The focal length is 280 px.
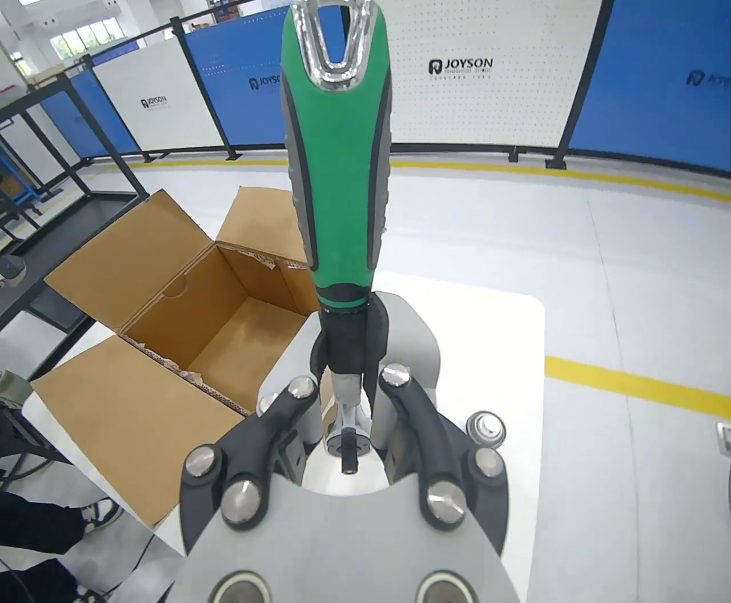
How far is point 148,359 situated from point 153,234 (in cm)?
22.6

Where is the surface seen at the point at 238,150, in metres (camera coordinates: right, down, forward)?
(-1.182, -1.613, 2.820)

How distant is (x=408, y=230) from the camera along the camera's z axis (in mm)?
1720

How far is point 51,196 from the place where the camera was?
2862 mm

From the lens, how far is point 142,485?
0.794ft

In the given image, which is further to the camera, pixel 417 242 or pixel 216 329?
pixel 417 242

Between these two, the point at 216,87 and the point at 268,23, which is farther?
the point at 216,87

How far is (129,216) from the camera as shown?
0.444m

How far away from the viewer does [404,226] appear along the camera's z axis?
175.3 cm

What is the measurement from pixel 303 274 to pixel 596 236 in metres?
1.779

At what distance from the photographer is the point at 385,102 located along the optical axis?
65 millimetres

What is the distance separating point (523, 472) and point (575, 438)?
76.7 cm

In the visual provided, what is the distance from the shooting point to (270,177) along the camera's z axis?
7.848 feet

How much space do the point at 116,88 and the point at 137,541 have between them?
383.0 centimetres

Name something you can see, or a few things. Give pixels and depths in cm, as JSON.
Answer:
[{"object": "green-and-grey tool handle", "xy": [338, 149], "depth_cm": 6.9}]

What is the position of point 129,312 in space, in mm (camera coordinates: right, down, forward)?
(-356, 12, 440)

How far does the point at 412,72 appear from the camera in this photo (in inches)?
71.64

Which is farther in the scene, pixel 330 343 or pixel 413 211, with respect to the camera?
pixel 413 211
